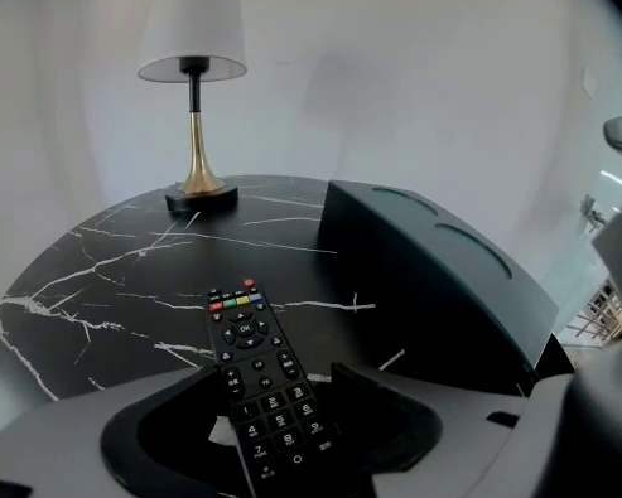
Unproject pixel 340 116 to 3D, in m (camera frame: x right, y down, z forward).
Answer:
(0.083, -0.339, 0.451)

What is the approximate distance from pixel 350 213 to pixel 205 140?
52.8 cm

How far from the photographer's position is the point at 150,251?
16.9cm

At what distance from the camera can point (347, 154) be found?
501 mm

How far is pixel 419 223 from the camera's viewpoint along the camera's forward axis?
0.527 ft

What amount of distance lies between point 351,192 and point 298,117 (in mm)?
385

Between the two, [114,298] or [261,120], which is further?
[261,120]

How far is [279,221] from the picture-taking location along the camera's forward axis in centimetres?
27.3

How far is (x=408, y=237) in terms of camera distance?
0.443 ft

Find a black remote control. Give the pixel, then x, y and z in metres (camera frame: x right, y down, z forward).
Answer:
(268, 396), at (-0.020, 0.076, 0.079)

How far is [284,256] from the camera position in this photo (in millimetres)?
203

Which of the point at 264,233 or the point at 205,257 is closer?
the point at 205,257

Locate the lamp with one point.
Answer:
(193,87)

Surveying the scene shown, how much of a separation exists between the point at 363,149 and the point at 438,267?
0.474 meters

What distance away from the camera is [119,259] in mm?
148

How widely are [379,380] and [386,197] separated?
199 mm

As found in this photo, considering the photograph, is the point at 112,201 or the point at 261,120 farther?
the point at 112,201

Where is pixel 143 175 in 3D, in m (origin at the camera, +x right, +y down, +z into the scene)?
(-0.594, -0.292, 0.521)

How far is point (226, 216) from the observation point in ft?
0.867
